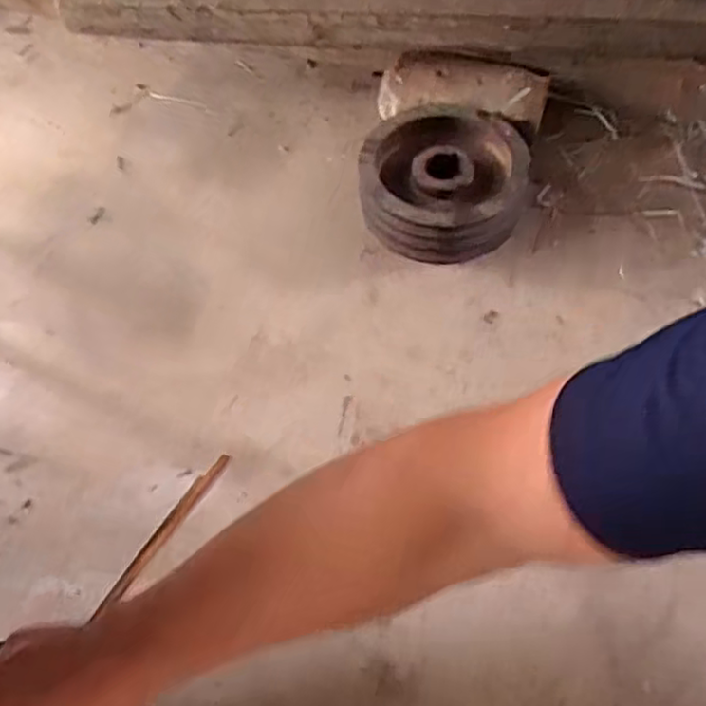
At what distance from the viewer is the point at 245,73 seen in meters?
0.959

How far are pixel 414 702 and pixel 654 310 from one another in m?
0.463

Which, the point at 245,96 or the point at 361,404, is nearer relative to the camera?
the point at 361,404

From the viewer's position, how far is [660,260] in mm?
776

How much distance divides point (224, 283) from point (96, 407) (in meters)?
0.196

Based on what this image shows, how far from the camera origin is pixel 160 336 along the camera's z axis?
2.479 ft

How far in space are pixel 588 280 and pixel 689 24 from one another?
1.071 feet

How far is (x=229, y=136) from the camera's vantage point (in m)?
0.904

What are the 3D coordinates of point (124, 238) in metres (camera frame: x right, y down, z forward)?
(-0.273, -0.137, 0.834)

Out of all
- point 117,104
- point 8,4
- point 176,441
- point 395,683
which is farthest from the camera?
point 8,4

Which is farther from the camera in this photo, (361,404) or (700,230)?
(700,230)

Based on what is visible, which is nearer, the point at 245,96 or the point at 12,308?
the point at 12,308

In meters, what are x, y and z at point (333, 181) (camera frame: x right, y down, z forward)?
(-0.025, -0.216, 0.881)

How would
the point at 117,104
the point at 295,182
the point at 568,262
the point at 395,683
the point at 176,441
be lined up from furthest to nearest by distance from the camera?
the point at 117,104
the point at 295,182
the point at 568,262
the point at 176,441
the point at 395,683

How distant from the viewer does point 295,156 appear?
0.894 m

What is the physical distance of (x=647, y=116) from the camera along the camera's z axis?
866 millimetres

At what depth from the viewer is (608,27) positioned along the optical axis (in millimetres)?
811

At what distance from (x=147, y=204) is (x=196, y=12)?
23.7 centimetres

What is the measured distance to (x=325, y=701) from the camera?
1.840 feet

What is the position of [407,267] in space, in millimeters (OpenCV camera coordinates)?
(62, -98, 795)

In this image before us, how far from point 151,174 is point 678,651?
2.511 ft

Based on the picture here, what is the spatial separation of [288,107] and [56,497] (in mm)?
566

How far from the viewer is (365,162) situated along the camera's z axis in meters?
0.790
